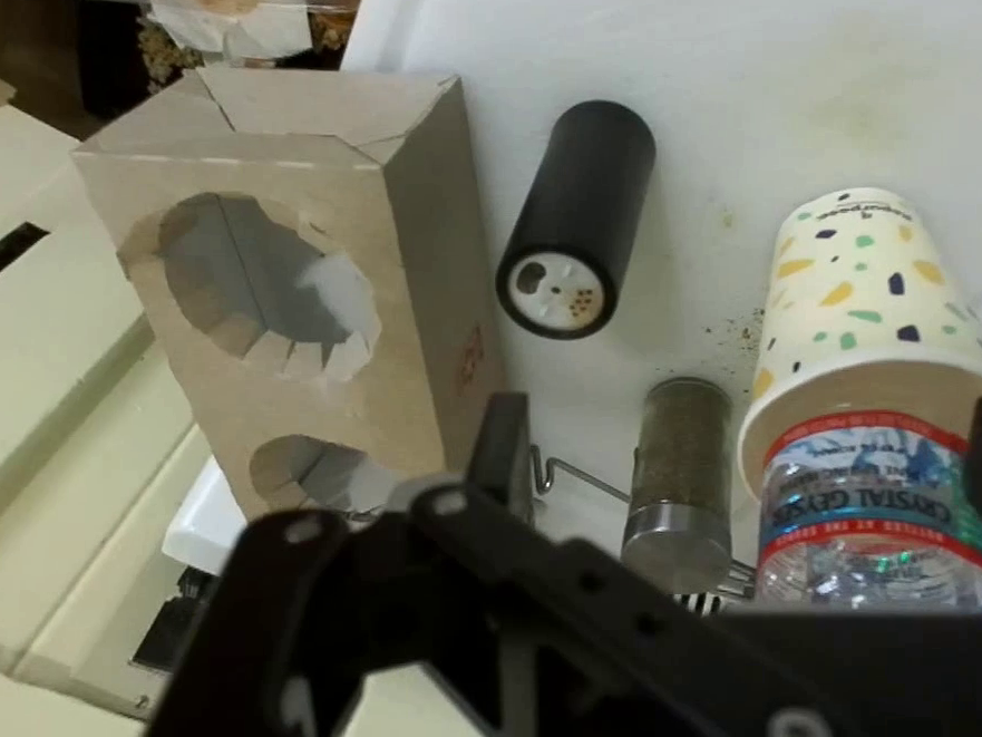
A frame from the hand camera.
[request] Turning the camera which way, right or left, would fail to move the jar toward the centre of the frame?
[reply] Left
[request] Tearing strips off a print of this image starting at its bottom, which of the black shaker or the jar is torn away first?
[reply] The jar
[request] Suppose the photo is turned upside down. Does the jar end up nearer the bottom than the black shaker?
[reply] No
